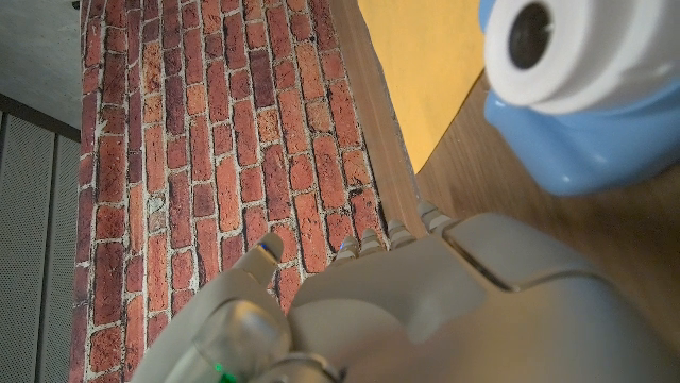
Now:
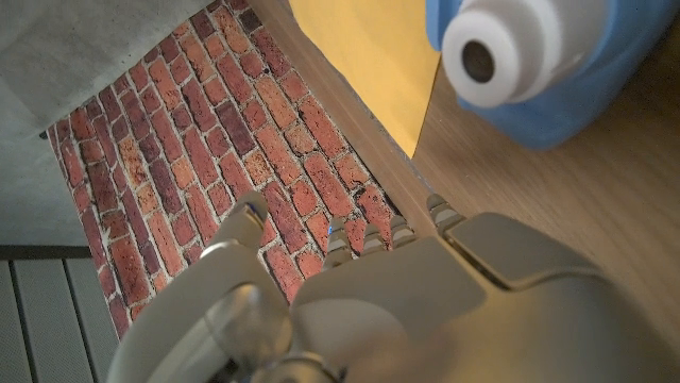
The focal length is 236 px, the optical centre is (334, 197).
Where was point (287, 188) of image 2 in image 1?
[289, 157]
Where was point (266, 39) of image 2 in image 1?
[323, 9]
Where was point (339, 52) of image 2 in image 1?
[385, 39]
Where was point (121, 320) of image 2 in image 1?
[85, 213]
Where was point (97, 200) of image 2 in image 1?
[104, 89]
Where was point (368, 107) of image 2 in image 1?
[393, 107]
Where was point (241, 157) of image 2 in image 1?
[257, 109]
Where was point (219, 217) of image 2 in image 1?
[215, 157]
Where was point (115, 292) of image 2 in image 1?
[89, 183]
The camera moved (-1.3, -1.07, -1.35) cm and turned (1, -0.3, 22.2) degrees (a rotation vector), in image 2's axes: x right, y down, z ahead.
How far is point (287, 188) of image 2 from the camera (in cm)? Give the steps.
In image 1: (289, 157)
Lens distortion: small
With the camera's turn undone = (289, 157) rotated by (-1, 0.3, -22.2) degrees = (279, 181)
Shift in x = 279 - 287 = -8 px, too small to triangulate
Estimated depth ≈ 62.2 cm
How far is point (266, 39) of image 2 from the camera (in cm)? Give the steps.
In image 1: (323, 9)
Lens distortion: small, but non-square pixels can throw off triangulation
Estimated depth ≈ 72.7 cm
